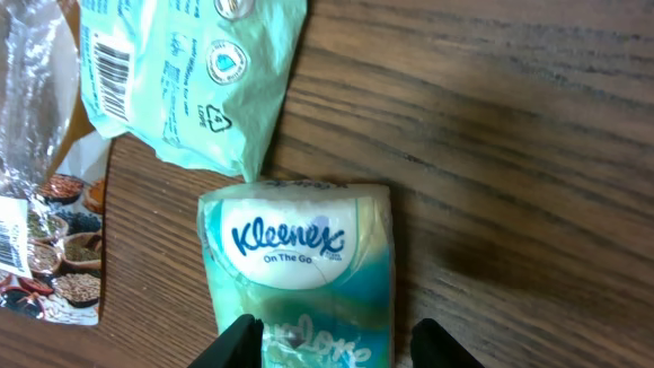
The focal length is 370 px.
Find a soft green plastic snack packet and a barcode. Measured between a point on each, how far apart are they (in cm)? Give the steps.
Soft green plastic snack packet: at (186, 58), depth ≈ 10.8 cm
Barcode: at (114, 61), depth ≈ 12.0 cm
Difference in the image plane ≈ 2.9 cm
Depth difference = 12.0 - 10.8 = 1.2 cm
Total distance = √(difference in the image plane² + depth difference²) = √(2.9² + 1.2²) = 3.1 cm
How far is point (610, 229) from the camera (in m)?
0.10
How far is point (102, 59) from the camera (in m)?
0.12
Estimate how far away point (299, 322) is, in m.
0.10
